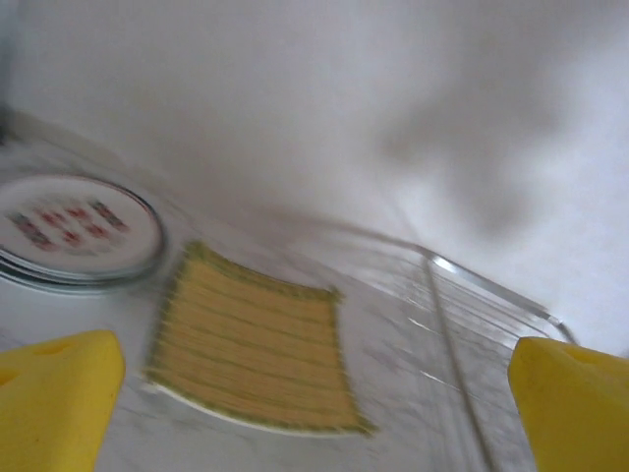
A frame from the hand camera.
### How far left/right must the TCP travel to sit in line with the yellow woven plate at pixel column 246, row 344?
A. 8 centimeters left B. 8 centimeters right
A

